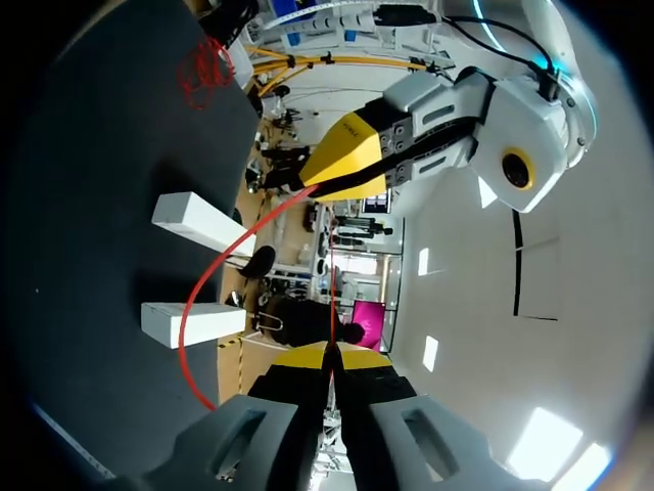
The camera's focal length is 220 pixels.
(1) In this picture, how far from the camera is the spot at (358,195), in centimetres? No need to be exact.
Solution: ~13 centimetres
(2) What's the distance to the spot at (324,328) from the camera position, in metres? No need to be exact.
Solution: ~1.58 metres
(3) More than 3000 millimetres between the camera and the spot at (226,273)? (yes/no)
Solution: No
